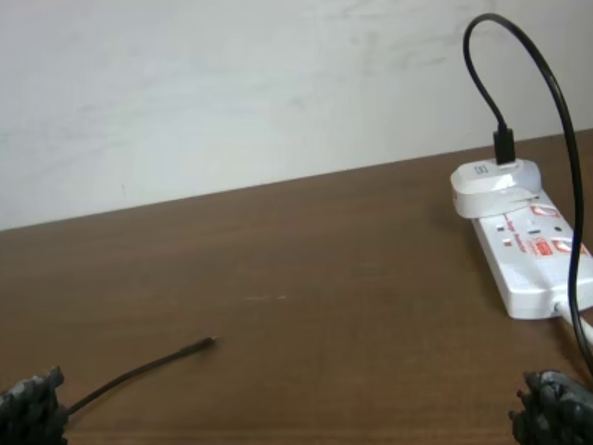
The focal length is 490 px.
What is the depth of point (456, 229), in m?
0.449
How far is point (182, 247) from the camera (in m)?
0.548
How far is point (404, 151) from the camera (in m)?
0.603
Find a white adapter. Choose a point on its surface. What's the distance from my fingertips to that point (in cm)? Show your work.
Where the fingertips would meet: at (293, 406), depth ≈ 9.5 cm
White adapter: at (496, 190), depth ≈ 39.3 cm
Ahead = object depth − fingertip depth = 39.3 − 9.5 = 29.8 cm
Right of the fingertips ≈ 16.4 cm
Down from the fingertips ≈ -6.6 cm
Total distance = √(ahead² + right² + down²) = √(29.8² + 16.4² + (-6.6)²) = 34.6 cm
